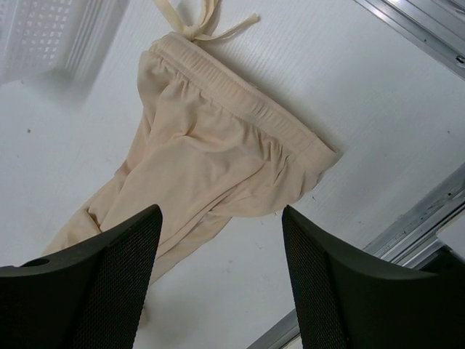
The ribbed waistband near 221,83 has a width of 32 mm.
The estimate for the length of the ribbed waistband near 221,83 is 223 mm.
A straight line from the ribbed waistband near 221,83 to the drawstring near 192,33 would be 88 mm long.
